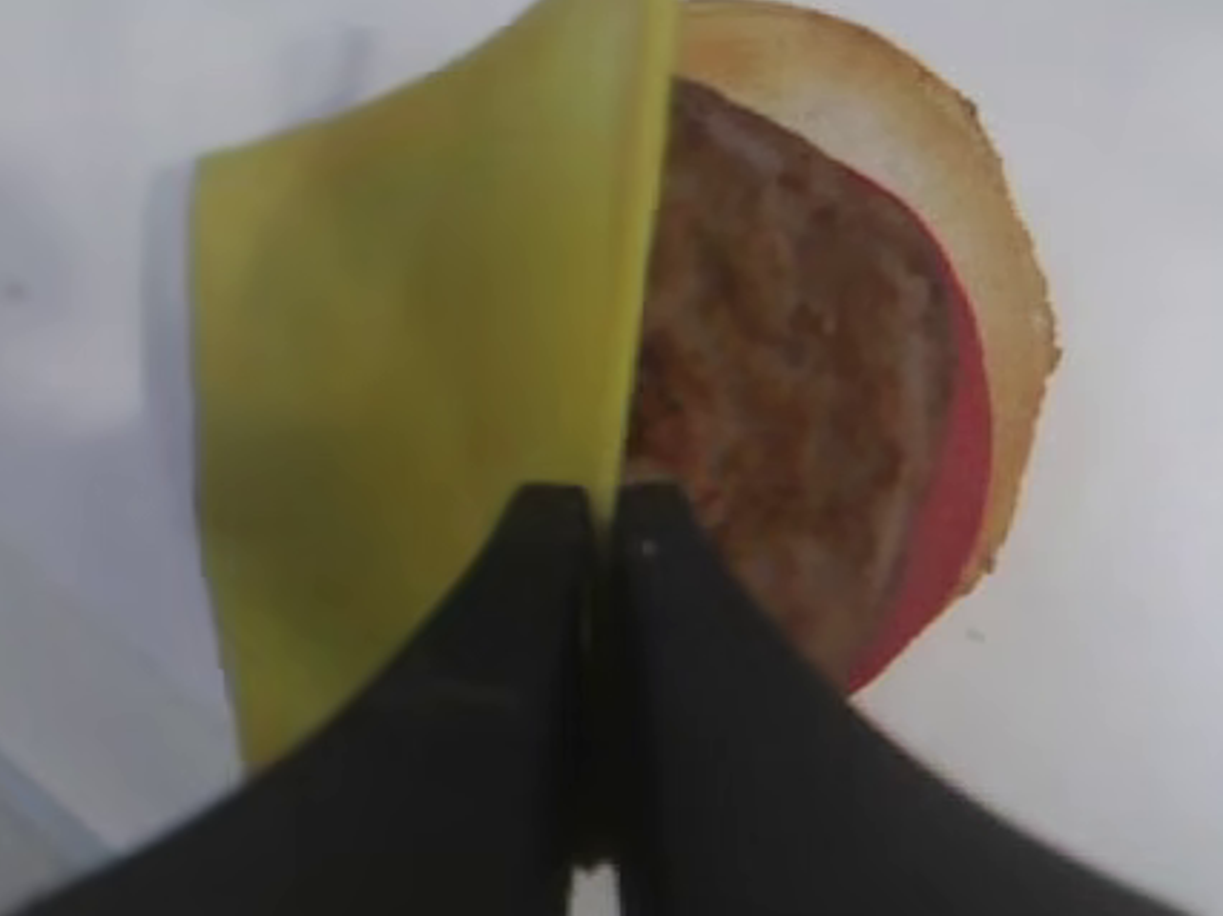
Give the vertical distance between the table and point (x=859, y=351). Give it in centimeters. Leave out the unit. 4
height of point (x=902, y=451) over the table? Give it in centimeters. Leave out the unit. 4
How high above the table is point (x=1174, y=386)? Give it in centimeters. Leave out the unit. 0
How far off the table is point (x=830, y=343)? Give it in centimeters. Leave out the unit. 4
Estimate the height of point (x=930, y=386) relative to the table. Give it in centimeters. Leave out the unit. 4
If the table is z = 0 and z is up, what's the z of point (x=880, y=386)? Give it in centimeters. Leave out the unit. 4
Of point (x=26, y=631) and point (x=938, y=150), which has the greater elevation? point (x=938, y=150)
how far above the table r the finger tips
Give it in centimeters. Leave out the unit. 8
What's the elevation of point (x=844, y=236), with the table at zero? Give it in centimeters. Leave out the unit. 4
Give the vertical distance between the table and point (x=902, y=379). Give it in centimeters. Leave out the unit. 4
